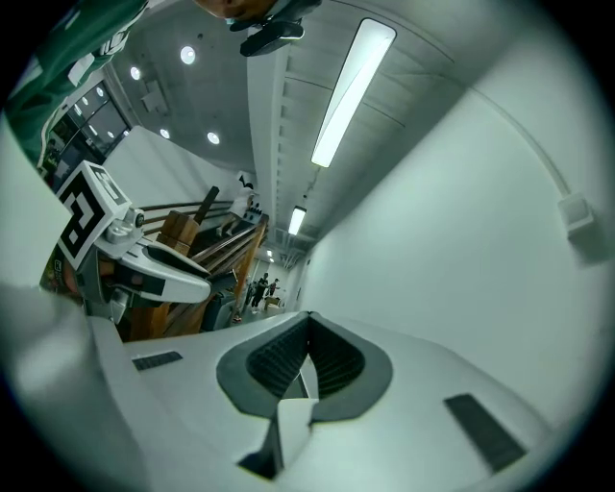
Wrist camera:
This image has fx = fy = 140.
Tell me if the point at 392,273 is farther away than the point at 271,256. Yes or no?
no
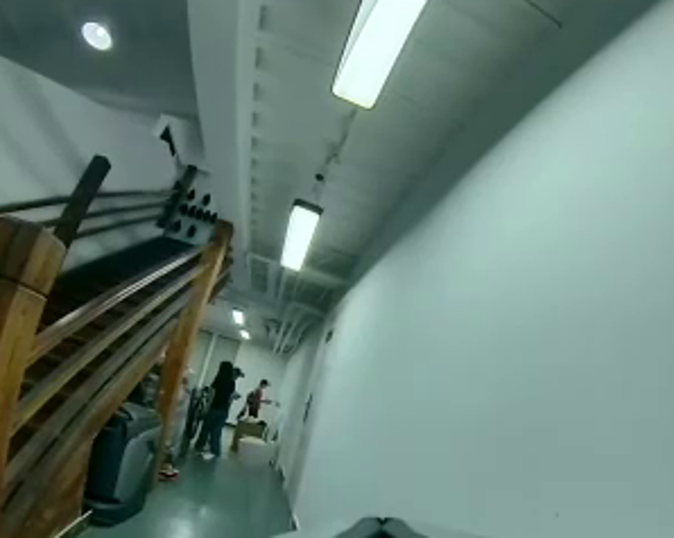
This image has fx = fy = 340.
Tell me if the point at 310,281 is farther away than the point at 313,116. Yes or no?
yes
